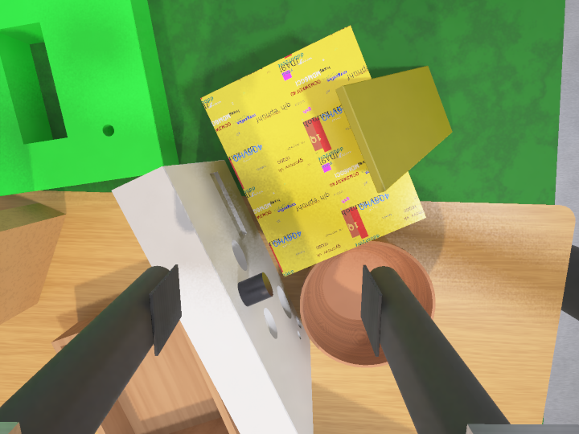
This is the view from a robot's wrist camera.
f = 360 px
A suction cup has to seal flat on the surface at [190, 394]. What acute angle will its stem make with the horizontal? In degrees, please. 90°
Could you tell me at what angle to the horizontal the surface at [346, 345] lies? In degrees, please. 71°
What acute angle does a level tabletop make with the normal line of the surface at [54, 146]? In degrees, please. 90°
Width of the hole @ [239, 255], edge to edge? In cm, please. 2.1 centimetres
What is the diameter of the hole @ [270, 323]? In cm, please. 2.0 centimetres
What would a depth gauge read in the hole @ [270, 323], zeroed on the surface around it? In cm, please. 0.4 centimetres
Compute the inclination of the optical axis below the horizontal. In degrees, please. 80°
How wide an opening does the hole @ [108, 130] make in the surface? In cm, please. 0.9 centimetres
